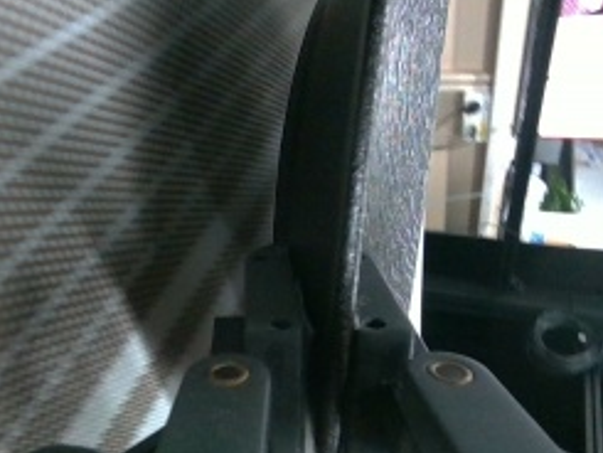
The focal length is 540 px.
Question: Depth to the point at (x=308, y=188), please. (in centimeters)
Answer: 9.9 centimeters

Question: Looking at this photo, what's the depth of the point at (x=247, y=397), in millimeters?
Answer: 64 millimeters

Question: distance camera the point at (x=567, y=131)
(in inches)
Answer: 85.6 inches

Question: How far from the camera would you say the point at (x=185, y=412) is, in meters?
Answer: 0.061 meters

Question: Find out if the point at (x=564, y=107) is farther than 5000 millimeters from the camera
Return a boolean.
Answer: false

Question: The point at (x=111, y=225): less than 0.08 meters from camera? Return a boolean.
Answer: false

